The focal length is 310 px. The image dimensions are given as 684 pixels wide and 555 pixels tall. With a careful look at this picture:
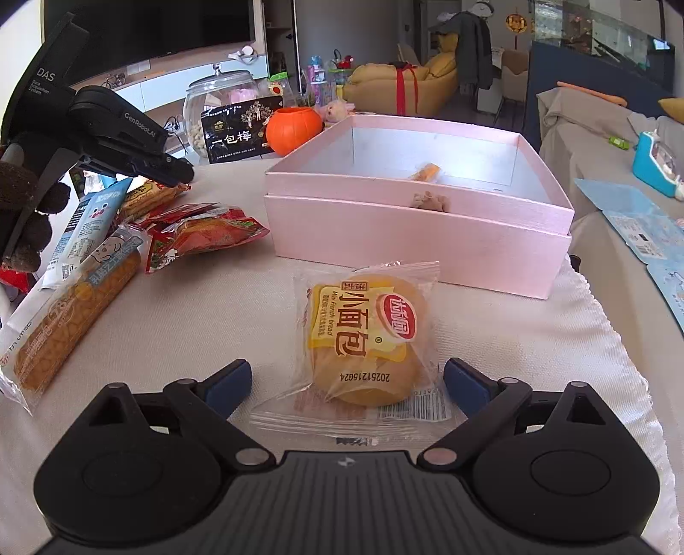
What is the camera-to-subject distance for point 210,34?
1.56 metres

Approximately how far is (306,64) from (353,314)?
352.7cm

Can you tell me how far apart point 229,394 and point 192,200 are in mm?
290

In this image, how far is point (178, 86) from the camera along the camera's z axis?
152.7cm

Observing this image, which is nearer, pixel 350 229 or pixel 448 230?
pixel 448 230

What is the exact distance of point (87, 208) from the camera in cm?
26.1

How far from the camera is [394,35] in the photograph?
4.03 meters

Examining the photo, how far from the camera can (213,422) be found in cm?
6.5

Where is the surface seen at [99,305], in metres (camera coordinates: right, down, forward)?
(-0.187, 0.013, 0.187)

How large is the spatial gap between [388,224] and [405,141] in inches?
7.47

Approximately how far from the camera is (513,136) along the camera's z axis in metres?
0.28

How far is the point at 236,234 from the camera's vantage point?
0.728ft

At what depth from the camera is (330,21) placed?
271.8cm

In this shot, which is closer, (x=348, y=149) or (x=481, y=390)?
(x=481, y=390)

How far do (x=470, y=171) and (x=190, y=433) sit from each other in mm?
355

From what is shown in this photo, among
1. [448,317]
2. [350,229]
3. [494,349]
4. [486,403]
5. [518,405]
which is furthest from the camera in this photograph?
[350,229]

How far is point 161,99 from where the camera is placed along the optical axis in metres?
1.48

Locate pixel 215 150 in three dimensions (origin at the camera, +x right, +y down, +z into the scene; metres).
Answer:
(-0.364, -0.379, 0.769)

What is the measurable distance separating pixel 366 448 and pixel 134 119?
0.25 meters

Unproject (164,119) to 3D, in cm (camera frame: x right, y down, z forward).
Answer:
(-129.9, -119.8, 176.8)

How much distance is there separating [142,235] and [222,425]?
0.23m

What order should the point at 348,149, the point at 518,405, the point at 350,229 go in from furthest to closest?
the point at 348,149 > the point at 350,229 > the point at 518,405

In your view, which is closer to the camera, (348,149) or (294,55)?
(348,149)
